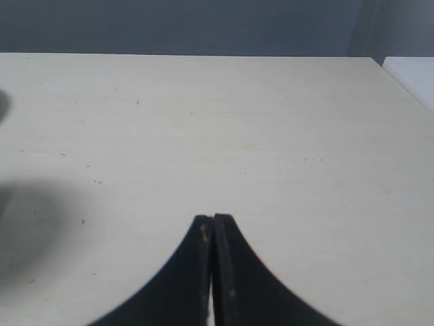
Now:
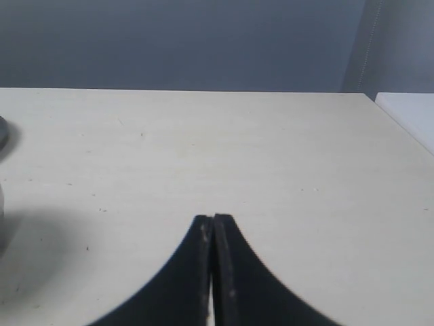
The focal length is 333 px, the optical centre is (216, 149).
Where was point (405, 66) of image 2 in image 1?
[414, 29]
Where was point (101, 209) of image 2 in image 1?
[96, 181]
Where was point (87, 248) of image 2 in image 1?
[83, 222]
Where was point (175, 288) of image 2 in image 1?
on the gripper
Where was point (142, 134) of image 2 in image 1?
[137, 102]
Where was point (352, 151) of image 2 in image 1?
[357, 120]
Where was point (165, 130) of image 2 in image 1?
[162, 97]
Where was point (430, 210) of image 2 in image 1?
out of view
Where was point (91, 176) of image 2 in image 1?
[85, 146]
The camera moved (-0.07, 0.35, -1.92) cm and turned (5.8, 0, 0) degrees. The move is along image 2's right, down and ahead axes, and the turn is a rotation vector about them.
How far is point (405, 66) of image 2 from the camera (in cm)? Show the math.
Same point in image 1: (414, 29)
Lens distortion: small
Without the rotation = (414, 29) rotated by (-5.8, 0, 0) degrees = (408, 66)
Disparity in x = 408 - 405 = 3 px, too small to triangulate
Depth by eye ~ 86.7 cm
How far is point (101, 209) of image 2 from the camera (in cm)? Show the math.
Same point in image 1: (96, 181)
Lens distortion: small
Without the rotation = (96, 181) rotated by (-5.8, 0, 0) degrees = (94, 215)
Disparity in x = 94 - 101 = -7 px, too small to triangulate
Depth by eye ~ 38.0 cm
